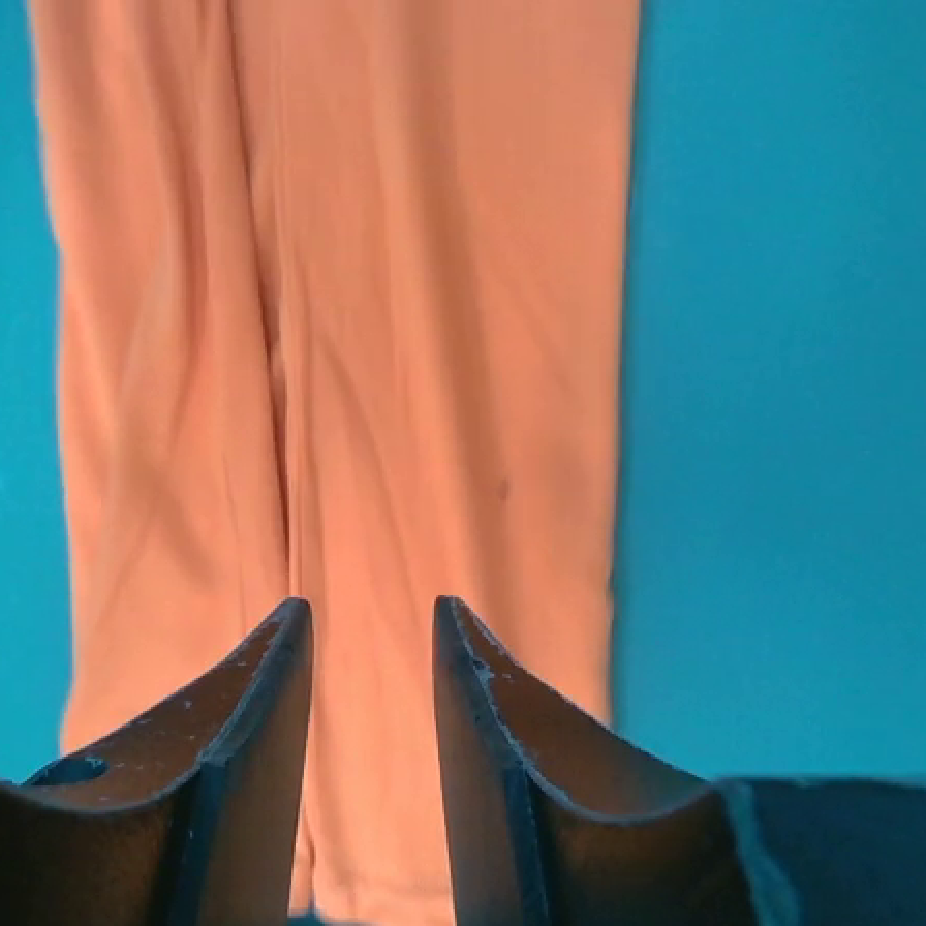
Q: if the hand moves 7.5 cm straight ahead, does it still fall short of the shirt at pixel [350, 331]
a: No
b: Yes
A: b
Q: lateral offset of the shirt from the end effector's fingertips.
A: 0.9 cm to the left.
